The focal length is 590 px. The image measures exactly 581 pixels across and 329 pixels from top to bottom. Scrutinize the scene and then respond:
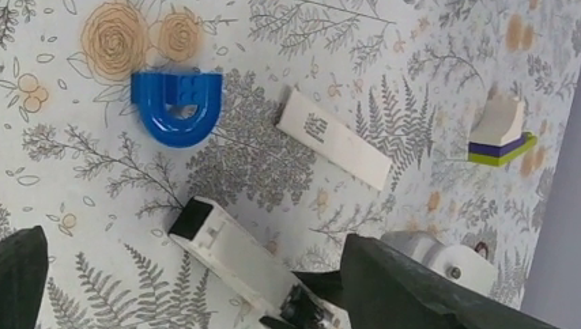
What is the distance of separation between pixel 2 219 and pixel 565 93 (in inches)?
29.75

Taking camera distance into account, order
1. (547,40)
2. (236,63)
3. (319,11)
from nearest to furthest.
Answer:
(236,63) < (319,11) < (547,40)

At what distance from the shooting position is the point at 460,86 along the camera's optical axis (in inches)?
23.05

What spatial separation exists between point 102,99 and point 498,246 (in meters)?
0.593

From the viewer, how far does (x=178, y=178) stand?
333mm

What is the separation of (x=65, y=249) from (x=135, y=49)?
108mm

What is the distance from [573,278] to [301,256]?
0.557 metres

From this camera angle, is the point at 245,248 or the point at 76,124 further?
the point at 245,248

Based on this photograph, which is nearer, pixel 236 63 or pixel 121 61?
pixel 121 61

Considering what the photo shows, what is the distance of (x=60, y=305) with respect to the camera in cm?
28.6

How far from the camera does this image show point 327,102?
0.429m

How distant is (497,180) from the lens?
0.702 m

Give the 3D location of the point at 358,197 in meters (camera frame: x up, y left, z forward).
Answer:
(-0.027, -0.052, 0.485)

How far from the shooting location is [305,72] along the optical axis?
40.5 cm

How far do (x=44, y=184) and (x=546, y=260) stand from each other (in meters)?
0.772

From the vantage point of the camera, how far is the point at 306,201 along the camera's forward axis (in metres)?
0.432

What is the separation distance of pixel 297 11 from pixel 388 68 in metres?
0.122

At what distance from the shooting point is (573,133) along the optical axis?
86.8cm

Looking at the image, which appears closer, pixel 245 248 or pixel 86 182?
pixel 86 182

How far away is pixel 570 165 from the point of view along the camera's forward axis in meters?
0.865

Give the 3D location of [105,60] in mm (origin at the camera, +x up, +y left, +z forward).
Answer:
(52, 92, 282)

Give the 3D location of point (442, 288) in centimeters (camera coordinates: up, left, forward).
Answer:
(-2.2, -2.6, 10.8)

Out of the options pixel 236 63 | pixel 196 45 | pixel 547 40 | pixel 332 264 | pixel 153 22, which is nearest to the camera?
pixel 153 22
